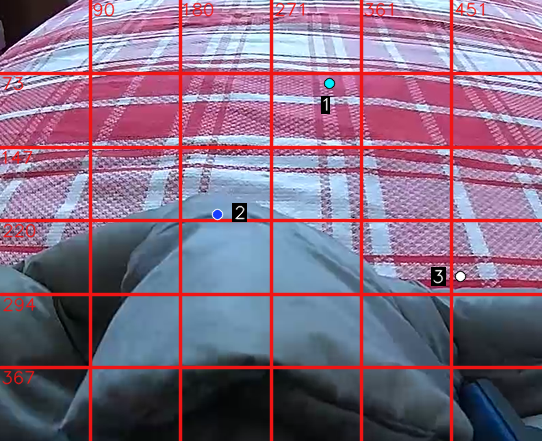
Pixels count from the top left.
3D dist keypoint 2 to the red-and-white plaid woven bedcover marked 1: 14.9 centimetres
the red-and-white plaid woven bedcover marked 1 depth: 22.5 centimetres
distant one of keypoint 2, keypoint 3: keypoint 3
